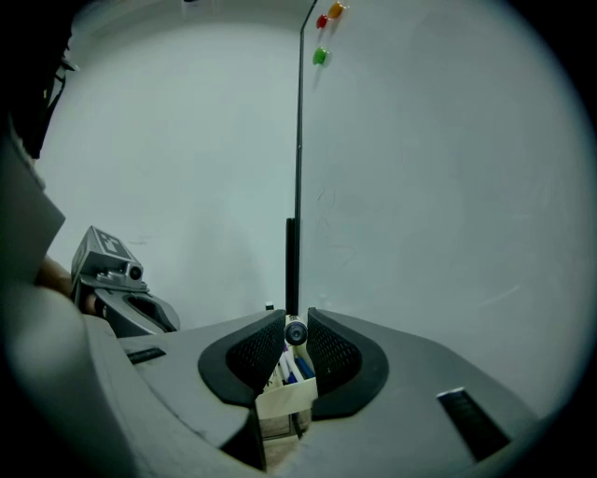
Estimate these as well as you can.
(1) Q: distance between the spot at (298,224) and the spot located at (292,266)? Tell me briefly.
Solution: Estimated: 6.8 centimetres.
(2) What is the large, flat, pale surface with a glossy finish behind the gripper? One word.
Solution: Whiteboard
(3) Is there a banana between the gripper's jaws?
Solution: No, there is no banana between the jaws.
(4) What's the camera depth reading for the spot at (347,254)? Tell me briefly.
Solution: 10.0 centimetres.
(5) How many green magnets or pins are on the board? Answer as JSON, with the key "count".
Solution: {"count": 1}
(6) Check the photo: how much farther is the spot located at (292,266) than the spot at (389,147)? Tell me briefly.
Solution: 16.0 centimetres more distance.
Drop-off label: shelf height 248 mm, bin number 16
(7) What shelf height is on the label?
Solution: The shelf height on the label is 248 mm.
